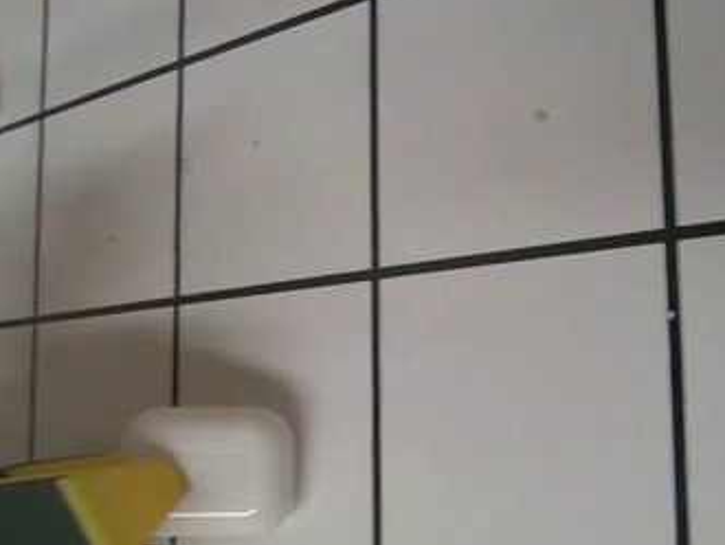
When you look at this photo, can you tell me which of the two, pixel [80, 335] or pixel [436, 5], is positioned farther away from the camera that took it?
pixel [80, 335]
When you look at this photo, can you tell me which of the two, pixel [598, 412] or pixel [251, 71], is positioned farther away from the camera that took it?
pixel [251, 71]
How much distance separates the camera from pixel [721, 47]? [m]
0.235 meters
What's the camera's distance to pixel [530, 517]? [m]
0.248 meters
does pixel [484, 332] exceed 0.59 meters in distance from the camera
no
